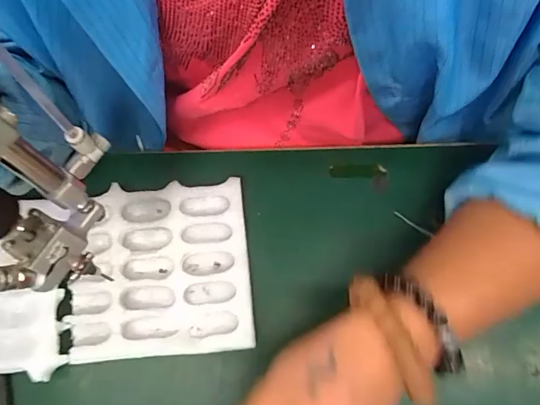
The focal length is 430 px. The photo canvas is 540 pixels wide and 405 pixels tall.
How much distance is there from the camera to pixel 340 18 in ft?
0.799

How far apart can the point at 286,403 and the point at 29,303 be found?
0.658 feet

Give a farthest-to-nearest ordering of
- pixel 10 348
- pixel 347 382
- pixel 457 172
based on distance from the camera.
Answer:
pixel 457 172, pixel 10 348, pixel 347 382

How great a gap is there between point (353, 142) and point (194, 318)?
7.59 inches

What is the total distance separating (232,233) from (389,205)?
132 millimetres

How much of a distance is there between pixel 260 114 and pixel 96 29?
0.167 m

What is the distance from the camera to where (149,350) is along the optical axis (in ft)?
0.999

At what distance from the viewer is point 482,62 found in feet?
0.844

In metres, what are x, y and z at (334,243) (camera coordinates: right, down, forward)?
(0.052, 0.033, 0.354)

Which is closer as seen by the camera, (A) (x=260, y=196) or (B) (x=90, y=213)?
(B) (x=90, y=213)

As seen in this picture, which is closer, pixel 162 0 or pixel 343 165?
pixel 162 0

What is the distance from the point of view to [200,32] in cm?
28.0

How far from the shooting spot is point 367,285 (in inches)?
9.57

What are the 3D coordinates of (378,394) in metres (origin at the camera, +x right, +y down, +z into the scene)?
(0.054, 0.096, 0.219)

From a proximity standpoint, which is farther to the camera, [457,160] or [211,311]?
[457,160]

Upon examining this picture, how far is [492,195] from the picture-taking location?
10.37 inches

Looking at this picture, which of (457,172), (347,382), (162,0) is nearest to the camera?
(347,382)

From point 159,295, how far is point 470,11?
268 millimetres

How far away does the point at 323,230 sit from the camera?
14.06 inches

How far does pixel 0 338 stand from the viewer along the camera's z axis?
29.1 cm

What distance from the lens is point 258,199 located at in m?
0.365

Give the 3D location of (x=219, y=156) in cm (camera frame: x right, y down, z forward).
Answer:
(-4.5, -4.0, 37.8)

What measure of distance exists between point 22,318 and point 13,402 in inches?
2.39
